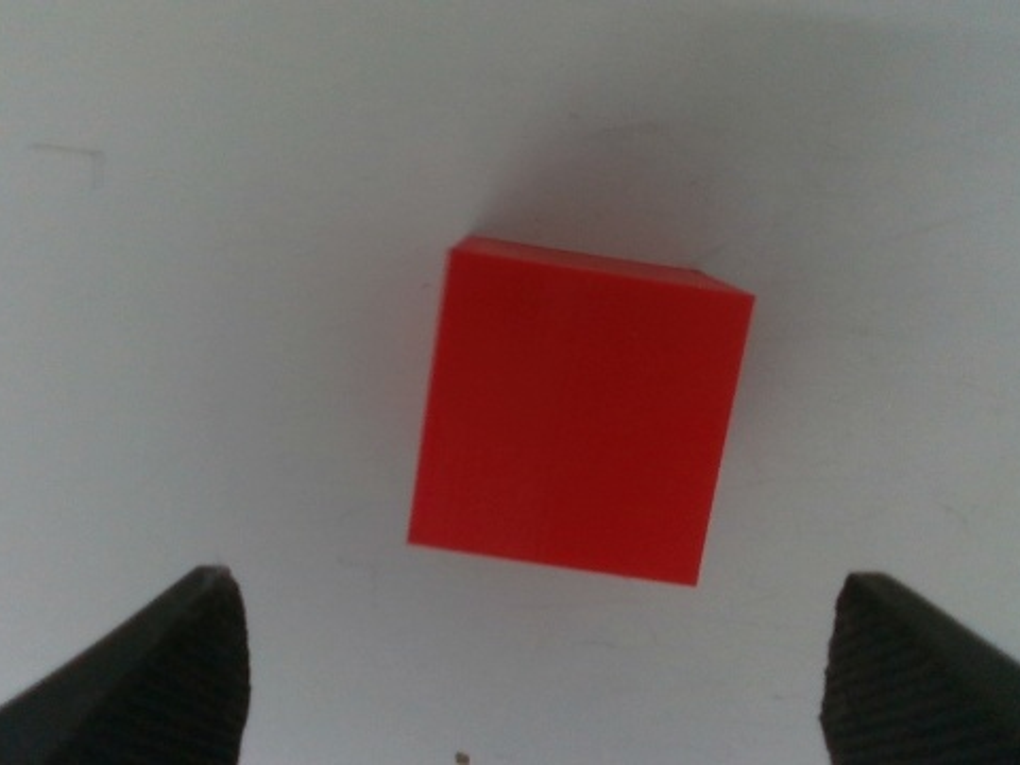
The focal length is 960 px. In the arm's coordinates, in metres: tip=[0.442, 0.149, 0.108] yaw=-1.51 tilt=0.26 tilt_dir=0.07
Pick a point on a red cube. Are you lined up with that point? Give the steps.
Red cube: pixel (587, 347)
Going straight down, the gripper lands at: (522, 562)
Offset right in the image ≈ 0.010 m
Offset up in the image ≈ 0.035 m
Image right, in the arm's axes = (cos(yaw), sin(yaw)) = (cos(-1.51), sin(-1.51)) = (0.061, -0.998)
Image up, in the arm's axes = (-sin(yaw), cos(yaw)) = (0.998, 0.061)
Move = offset right * image right + offset up * image up = 0.010 * (0.061, -0.998) + 0.035 * (0.998, 0.061) = (0.036, -0.008) m
New position = tip + move = (0.442, 0.149) + (0.036, -0.008) = (0.478, 0.141) m
Distance to move = sqrt(0.036^2 + (-0.008)^2) = 0.037 m
Lined up (within 0.02 m)? 0.037 >= 0.02, so no
